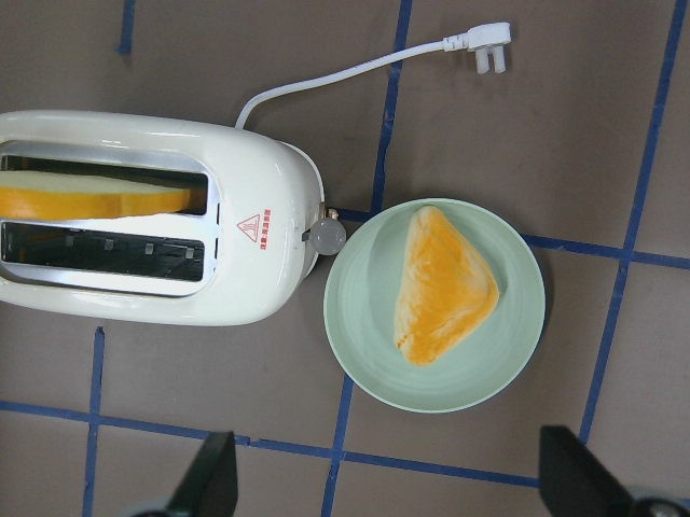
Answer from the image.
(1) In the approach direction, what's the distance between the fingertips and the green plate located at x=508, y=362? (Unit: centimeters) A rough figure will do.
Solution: 30 centimeters
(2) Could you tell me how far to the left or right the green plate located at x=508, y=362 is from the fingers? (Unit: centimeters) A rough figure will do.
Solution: 14 centimeters right
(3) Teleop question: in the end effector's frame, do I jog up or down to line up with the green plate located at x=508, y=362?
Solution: down
